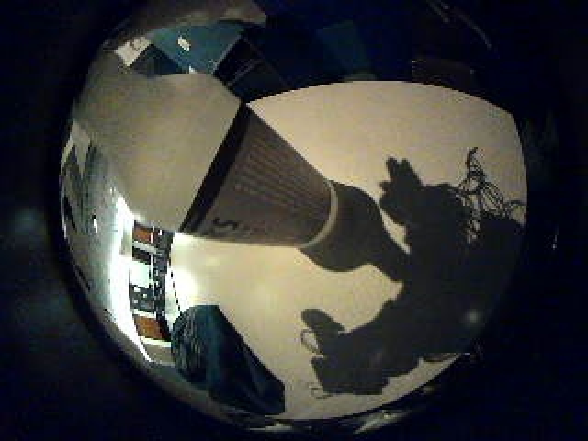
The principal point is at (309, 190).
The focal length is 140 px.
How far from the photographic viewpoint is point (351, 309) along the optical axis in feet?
0.29

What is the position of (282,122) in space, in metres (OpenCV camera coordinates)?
(-0.057, -0.125, 0.256)

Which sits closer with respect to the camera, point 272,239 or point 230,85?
point 272,239

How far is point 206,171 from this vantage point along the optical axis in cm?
3.7

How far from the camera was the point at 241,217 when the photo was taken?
5.4 centimetres

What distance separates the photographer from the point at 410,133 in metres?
0.12

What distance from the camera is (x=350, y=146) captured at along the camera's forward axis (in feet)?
0.50

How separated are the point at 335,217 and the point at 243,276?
0.15 m

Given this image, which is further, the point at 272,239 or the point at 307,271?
the point at 307,271

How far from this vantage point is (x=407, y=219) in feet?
0.32

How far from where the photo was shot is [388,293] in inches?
3.21

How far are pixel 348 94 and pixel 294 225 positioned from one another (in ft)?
0.69

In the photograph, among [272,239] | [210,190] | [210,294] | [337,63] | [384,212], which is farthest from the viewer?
[337,63]

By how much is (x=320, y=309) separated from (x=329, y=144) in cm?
18.1

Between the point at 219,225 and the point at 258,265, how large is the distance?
0.14 metres

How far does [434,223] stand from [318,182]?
0.328 ft

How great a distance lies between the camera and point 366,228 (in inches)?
4.41

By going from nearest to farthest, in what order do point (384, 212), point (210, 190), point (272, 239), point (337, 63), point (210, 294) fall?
point (210, 190)
point (272, 239)
point (384, 212)
point (210, 294)
point (337, 63)

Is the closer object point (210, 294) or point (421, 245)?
point (421, 245)

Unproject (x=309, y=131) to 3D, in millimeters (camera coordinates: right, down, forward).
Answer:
(-2, -82, 200)

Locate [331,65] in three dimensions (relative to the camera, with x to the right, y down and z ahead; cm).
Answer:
(18.4, -108.5, 98.7)

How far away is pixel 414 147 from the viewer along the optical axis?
0.11 metres

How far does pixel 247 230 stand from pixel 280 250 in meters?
0.10
